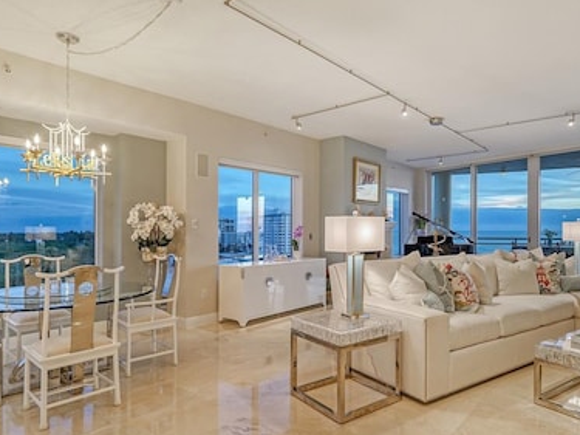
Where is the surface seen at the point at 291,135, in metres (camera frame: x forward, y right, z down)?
(6.30, 0.06, -1.28)

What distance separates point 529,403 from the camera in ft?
8.81

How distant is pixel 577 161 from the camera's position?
6.98m

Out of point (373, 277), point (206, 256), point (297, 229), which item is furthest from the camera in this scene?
point (297, 229)

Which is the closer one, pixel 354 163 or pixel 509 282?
pixel 509 282

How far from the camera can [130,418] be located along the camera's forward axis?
107 inches

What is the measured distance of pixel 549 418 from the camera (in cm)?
247

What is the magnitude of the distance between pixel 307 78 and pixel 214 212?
7.11ft

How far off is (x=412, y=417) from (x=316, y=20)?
282cm

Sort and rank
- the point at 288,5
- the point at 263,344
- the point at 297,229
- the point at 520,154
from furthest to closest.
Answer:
1. the point at 520,154
2. the point at 297,229
3. the point at 263,344
4. the point at 288,5

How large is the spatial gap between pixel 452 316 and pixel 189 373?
2.26 metres

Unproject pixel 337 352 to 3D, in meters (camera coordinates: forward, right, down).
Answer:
(2.57, 0.32, 0.87)

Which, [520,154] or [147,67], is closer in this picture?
[147,67]

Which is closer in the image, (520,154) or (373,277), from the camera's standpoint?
(373,277)

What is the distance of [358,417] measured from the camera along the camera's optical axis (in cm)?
258

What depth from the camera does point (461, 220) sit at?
8.80m

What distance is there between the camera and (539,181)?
745 centimetres

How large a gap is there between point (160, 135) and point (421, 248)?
169 inches

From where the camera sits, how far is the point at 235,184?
576cm

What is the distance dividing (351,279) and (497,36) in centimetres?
218

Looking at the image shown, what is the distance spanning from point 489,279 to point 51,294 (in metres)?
3.87

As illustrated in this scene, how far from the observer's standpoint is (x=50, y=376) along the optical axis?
3.47 meters

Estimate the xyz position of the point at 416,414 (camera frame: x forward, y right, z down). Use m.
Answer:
(2.60, 0.86, 1.31)
